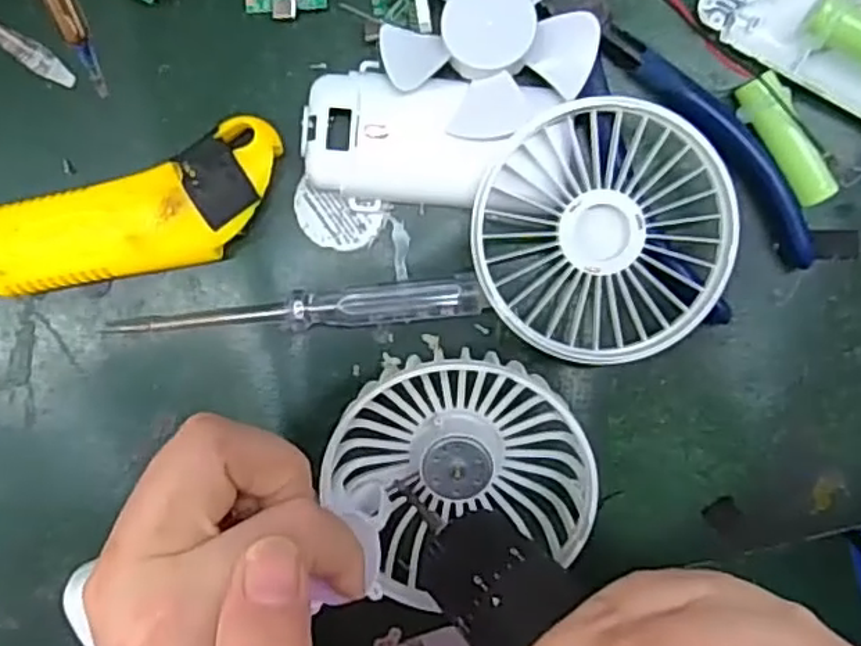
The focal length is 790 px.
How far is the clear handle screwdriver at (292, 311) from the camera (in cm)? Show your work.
Edges: (107, 333), (482, 292)
Actual span across the view ~ 13.5 cm
Span in pixels = sqrt((482 - 107)**2 + (333 - 292)**2) = 377 px
Depth = focal length * actual span / span in pixels = 790 * 13.5 / 377 = 28.3 cm
